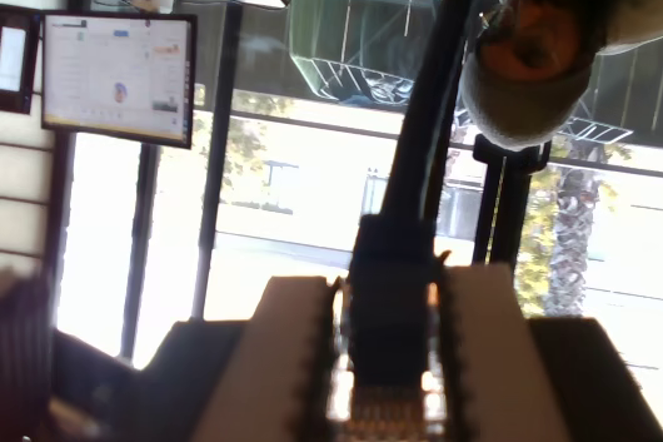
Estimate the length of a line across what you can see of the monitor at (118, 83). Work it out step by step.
Actual size ≈ 31.1 cm
Opposite edges: (116, 135), (121, 14)
Apparent size = sqrt((121 - 116)^2 + (135 - 14)^2) = 121 px
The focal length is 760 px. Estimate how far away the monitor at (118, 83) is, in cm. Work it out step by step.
Distance = focal length * actual size / apparent size = 760 * 31.1 / 121 = 195.3 cm
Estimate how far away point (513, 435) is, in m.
0.08
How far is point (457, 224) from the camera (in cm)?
328.6
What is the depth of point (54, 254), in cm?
244.6
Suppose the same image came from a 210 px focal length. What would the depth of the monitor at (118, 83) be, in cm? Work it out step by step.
Distance = focal length * actual size / apparent size = 210 * 31.1 / 121 = 54.0 cm
